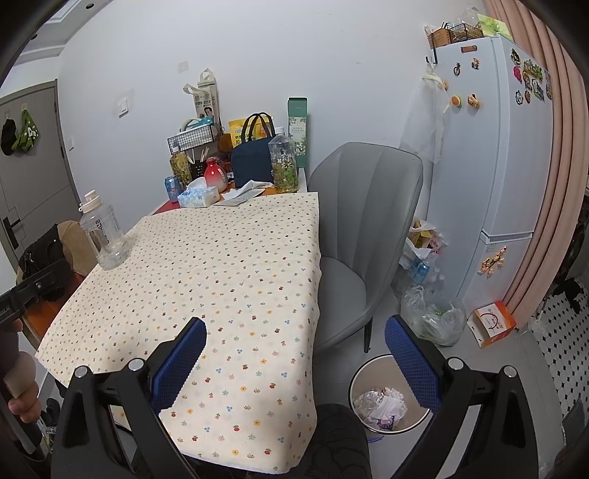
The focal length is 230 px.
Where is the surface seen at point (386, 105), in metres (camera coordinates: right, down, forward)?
(0.465, -0.745, 0.899)

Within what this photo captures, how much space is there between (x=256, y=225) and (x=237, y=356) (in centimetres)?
37.7

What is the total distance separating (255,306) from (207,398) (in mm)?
170

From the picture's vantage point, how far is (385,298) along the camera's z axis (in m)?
1.268

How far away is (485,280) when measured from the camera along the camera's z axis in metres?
0.816

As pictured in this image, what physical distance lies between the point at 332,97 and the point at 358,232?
0.697 meters

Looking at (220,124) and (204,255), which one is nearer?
(204,255)

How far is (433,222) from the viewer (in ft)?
3.729

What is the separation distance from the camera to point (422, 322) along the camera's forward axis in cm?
90.9

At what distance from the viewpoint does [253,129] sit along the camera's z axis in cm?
84.4

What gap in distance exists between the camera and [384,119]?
94.6 centimetres

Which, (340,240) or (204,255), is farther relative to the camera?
(340,240)

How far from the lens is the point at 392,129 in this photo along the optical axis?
97.1 centimetres

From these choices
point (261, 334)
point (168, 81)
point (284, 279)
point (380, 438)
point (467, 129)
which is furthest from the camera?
point (168, 81)

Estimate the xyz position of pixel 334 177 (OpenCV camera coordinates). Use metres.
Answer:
(0.152, -0.284, 0.813)

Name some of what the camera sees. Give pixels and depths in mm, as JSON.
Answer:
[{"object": "crumpled white tissue", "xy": [253, 185], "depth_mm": 816}, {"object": "white waste bin", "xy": [357, 380], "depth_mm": 542}]

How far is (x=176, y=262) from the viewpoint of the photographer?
1.600ft

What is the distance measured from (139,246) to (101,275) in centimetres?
16.0
